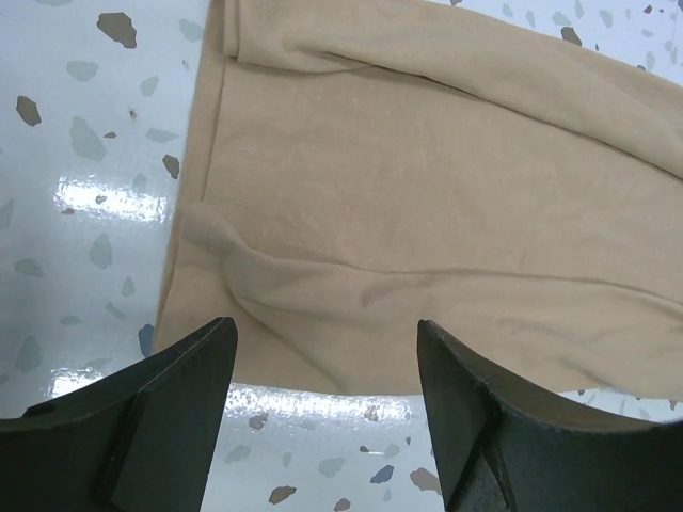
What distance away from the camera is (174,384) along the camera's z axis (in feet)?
0.309

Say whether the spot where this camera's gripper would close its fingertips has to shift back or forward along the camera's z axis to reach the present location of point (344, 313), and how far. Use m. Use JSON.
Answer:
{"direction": "forward", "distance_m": 0.094}

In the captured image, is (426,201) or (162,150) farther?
(426,201)

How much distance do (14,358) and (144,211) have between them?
0.089 meters

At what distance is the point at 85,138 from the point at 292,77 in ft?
0.361

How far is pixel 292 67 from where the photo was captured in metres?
0.227

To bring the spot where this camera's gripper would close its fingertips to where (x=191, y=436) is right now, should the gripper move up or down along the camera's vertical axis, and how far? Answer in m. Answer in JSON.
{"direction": "down", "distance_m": 0.021}

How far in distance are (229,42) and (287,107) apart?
42 mm

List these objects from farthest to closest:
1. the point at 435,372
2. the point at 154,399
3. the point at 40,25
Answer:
the point at 40,25 → the point at 435,372 → the point at 154,399

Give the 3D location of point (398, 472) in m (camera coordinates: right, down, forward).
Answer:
(0.031, 0.131, 0.254)

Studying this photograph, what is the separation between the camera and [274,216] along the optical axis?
0.229m

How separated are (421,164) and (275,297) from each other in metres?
0.120

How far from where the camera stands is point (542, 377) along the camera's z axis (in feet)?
0.926

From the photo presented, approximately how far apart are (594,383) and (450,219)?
16.9cm

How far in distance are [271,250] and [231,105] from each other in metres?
0.080

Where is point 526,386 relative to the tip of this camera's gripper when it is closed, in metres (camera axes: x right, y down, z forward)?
(0.046, 0.003, -0.060)

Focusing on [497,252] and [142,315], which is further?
[497,252]

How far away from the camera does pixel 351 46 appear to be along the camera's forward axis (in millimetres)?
230

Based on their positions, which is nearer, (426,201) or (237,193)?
(237,193)

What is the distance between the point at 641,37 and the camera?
323mm

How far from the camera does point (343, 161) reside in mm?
241

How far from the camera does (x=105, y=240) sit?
20.1 centimetres

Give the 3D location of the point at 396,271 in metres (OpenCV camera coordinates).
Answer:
(0.029, 0.007, 0.253)

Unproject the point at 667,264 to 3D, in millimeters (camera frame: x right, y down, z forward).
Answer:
(256, 4, 330)

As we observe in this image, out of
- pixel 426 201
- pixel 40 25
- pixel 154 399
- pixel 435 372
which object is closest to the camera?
pixel 154 399

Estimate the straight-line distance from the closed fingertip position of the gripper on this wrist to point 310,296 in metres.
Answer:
0.088

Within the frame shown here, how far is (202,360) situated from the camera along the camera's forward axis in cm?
11.3
